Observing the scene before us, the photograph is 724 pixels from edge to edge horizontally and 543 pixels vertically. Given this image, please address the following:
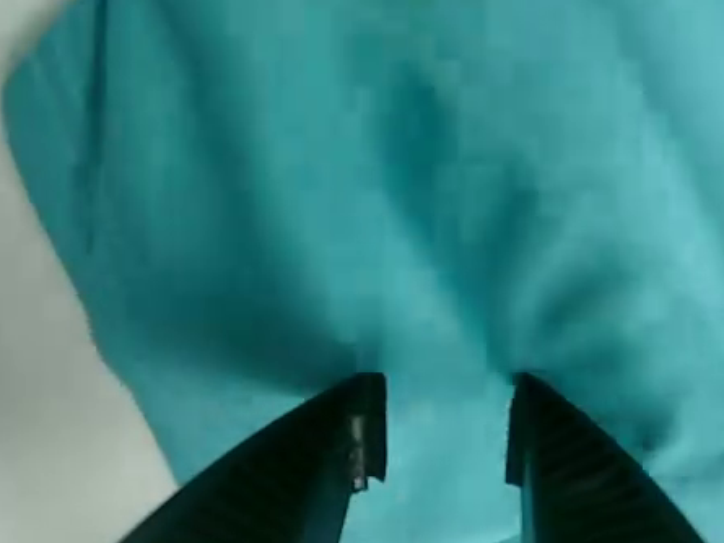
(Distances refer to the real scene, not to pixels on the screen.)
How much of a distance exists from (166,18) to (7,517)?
104 mm

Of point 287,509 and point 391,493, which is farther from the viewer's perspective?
point 391,493

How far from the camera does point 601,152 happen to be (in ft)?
0.388

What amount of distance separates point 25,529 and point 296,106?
0.103 meters

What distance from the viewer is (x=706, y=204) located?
0.394 feet

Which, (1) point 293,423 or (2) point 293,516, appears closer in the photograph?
(2) point 293,516

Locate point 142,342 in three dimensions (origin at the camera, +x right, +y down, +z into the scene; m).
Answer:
(-0.039, 0.013, 0.137)

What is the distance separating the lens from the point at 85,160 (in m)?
0.127

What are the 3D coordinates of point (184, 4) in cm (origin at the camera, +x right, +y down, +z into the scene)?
(-2.6, -4.0, 11.4)

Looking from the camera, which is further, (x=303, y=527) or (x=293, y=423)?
(x=293, y=423)

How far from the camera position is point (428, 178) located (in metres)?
0.122

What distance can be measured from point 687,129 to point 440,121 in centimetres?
4.0

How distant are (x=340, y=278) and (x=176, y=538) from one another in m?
0.052

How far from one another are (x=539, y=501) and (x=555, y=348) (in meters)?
0.042

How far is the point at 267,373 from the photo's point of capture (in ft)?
0.447

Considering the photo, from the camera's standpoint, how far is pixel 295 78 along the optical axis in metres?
0.116

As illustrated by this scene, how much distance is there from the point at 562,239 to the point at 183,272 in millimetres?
66

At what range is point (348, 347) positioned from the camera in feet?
0.438

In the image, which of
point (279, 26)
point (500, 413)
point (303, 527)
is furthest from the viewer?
point (500, 413)

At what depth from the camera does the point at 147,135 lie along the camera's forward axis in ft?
0.406

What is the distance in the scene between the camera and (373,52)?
0.115 metres

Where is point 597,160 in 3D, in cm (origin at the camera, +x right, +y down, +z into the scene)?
(3.9, -1.8, 11.9)

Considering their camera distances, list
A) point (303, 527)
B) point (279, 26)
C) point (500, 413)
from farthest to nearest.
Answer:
1. point (500, 413)
2. point (279, 26)
3. point (303, 527)
